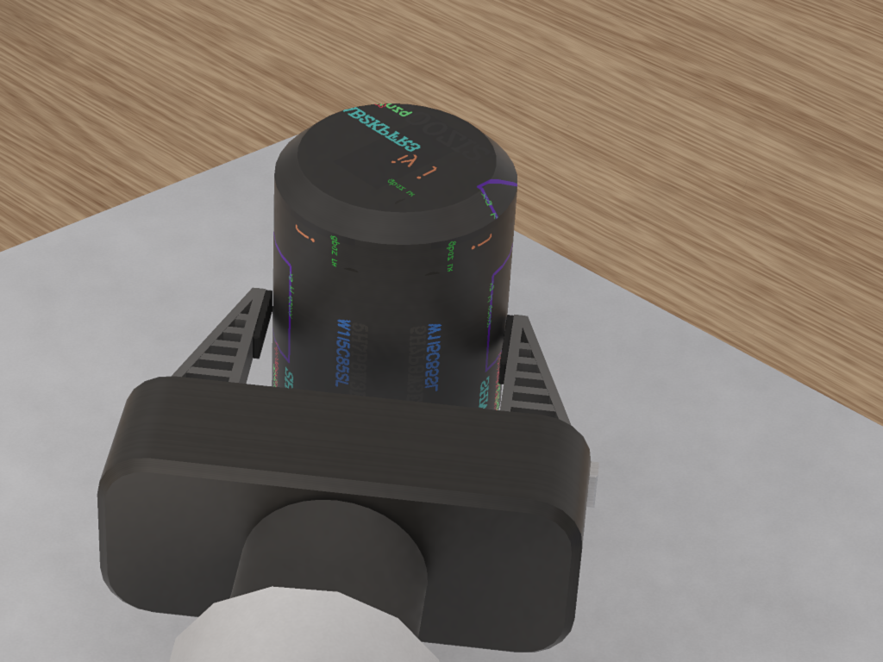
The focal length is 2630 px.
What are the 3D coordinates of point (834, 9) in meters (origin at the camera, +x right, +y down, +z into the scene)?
(0.491, -0.402, 3.284)

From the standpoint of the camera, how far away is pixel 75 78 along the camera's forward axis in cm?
304.6

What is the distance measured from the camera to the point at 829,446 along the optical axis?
0.885 metres

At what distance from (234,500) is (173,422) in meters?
0.026

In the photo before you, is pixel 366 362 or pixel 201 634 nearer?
pixel 201 634

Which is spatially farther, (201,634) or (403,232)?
(403,232)

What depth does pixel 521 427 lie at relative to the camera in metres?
0.647

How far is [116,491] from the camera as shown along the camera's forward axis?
2.085 ft

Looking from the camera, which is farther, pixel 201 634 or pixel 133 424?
pixel 133 424

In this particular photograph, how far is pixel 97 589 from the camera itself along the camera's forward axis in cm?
80.5

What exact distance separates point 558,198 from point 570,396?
194.3 cm

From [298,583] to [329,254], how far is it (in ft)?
0.368

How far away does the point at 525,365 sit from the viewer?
0.704m

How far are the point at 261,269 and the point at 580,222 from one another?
1839 millimetres

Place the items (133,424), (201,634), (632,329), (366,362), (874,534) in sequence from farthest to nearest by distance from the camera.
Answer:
(632,329)
(874,534)
(366,362)
(133,424)
(201,634)

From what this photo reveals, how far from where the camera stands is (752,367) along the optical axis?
3.038 feet

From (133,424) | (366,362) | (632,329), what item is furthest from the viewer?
(632,329)

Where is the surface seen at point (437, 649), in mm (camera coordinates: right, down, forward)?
(-1, 95, 786)

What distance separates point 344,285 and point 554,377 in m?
0.241

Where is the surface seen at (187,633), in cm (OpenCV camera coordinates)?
(-5.7, 6.8, 59.4)

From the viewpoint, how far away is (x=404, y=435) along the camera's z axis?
2.108 feet

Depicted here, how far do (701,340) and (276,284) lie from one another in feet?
0.878

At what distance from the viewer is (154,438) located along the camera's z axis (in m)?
0.637
